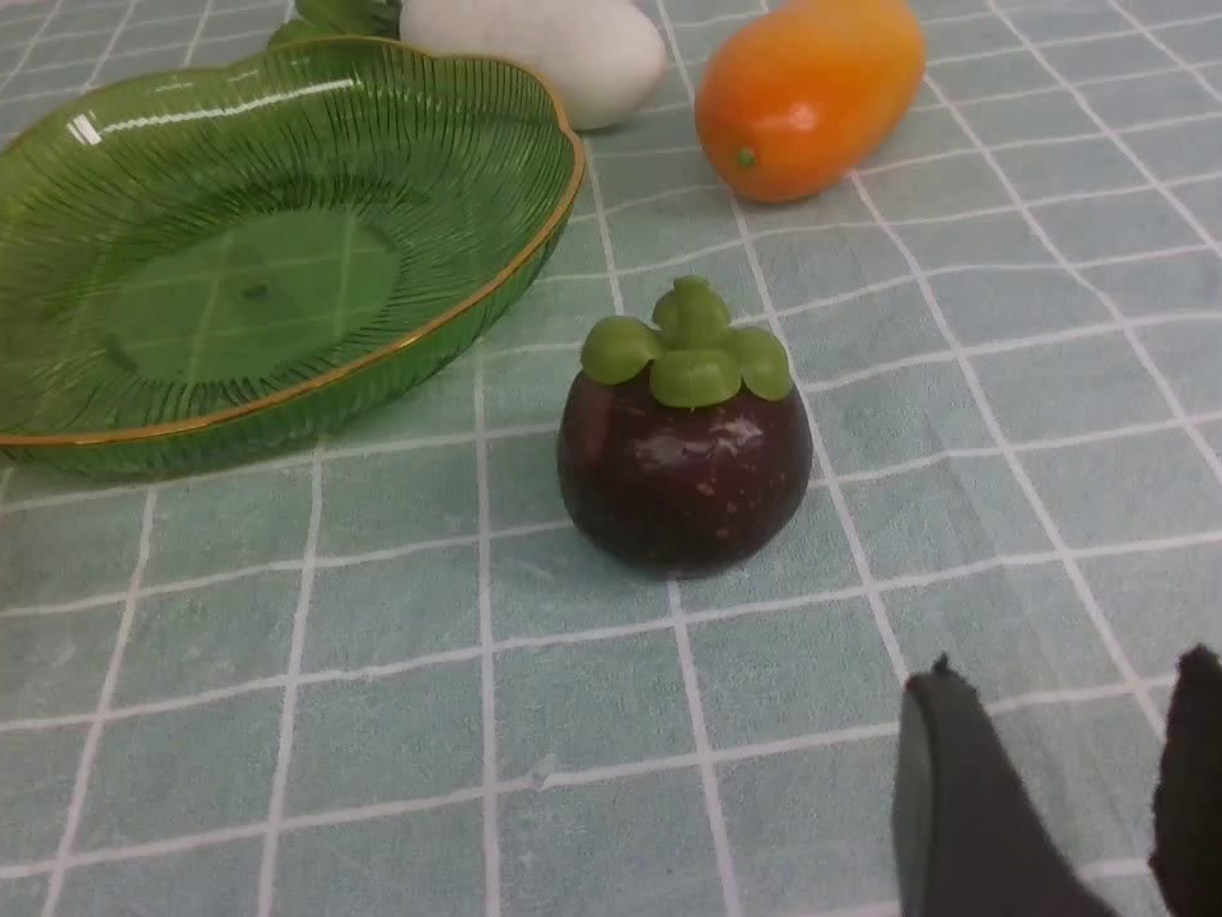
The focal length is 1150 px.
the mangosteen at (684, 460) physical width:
6.0 cm
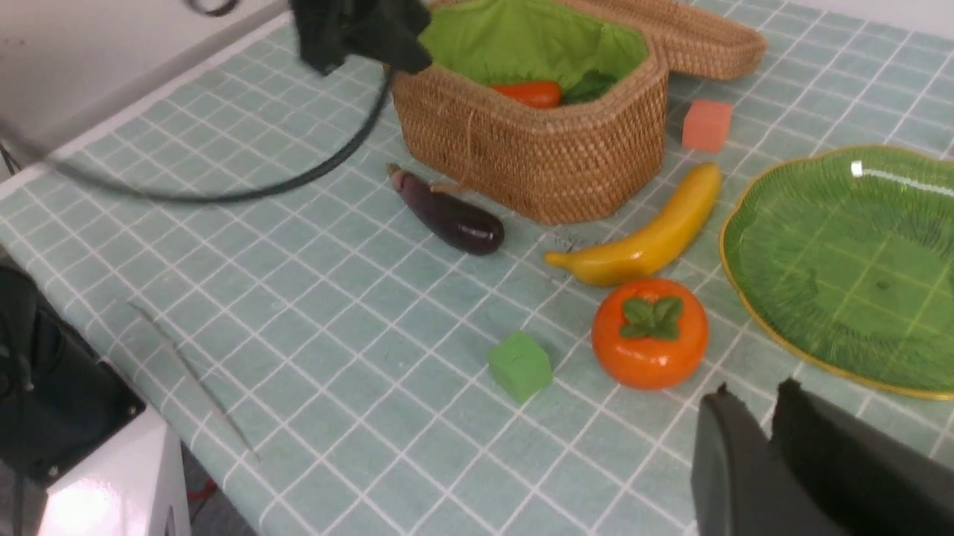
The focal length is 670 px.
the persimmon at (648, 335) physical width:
8.2 cm
